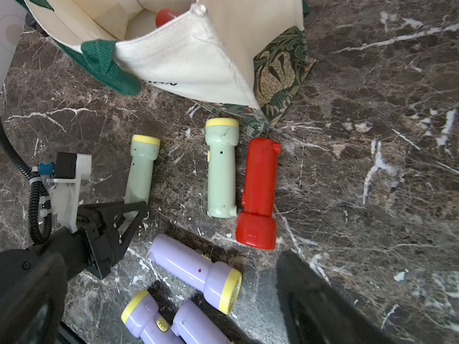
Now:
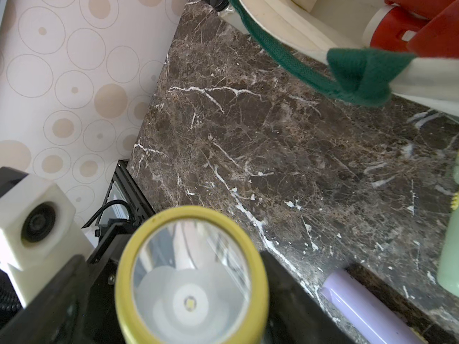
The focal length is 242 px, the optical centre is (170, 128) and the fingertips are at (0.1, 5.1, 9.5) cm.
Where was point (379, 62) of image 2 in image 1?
[101, 46]
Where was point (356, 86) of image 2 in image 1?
[99, 66]
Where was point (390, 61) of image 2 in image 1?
[105, 44]
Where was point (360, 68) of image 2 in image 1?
[95, 52]
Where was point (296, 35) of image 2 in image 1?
[78, 42]
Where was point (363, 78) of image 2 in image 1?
[99, 59]
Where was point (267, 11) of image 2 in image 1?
[58, 25]
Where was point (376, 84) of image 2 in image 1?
[106, 62]
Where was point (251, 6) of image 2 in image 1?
[44, 20]
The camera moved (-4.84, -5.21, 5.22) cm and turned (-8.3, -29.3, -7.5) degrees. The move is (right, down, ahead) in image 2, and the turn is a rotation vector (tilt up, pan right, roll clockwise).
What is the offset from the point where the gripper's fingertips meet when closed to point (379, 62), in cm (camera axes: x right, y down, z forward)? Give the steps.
Match in image 1: (101, 46)
Lens distortion: small
Corrected for the turn = (101, 46) rotated by (8.3, 29.3, 7.5) degrees = (242, 4)
Parallax in x = 242 - 379 = -137 px
Pixels from centre = 242 - 170 = 72 px
Depth = (focal length * move right - pixels from centre * move ahead) / parallax = (242 * (-4.84) - 72 * 5.22) / (-137) = (-1171.28 - 375.84) / (-137) = -1547.12 / (-137) = 11.3 cm
Right of the camera ≈ 9.8 cm
Down from the camera ≈ -2.9 cm
Offset = (right, down, depth) - fingertips = (9.8, -2.9, 11.3) - (0.1, 5.1, 9.5) = (9.7, -8.0, 1.8) cm
Between the fingers? no
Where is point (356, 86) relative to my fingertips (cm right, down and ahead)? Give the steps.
Match in image 1: (99, 66)
Lens distortion: small
Corrected for the turn = (99, 66) rotated by (8.3, 29.3, 7.5) degrees = (237, 26)
Parallax in x = 237 - 356 = -119 px
Pixels from centre = 237 - 170 = 67 px
Depth = (focal length * move right - pixels from centre * move ahead) / parallax = (242 * (-4.84) - 67 * 5.22) / (-119) = (-1171.28 - 349.74) / (-119) = -1521.02 / (-119) = 12.8 cm
Right of the camera = (x - centre x) * depth / focal length = (356 - 170) * 12.8 / 242 = 9.8 cm
Down from the camera = (y - centre y) * depth / focal length = (86 - 128) * 12.8 / 242 = -2.2 cm
Offset = (right, down, depth) - fingertips = (9.8, -2.2, 12.8) - (0.1, 5.1, 9.5) = (9.7, -7.3, 3.3) cm
Between the fingers? no
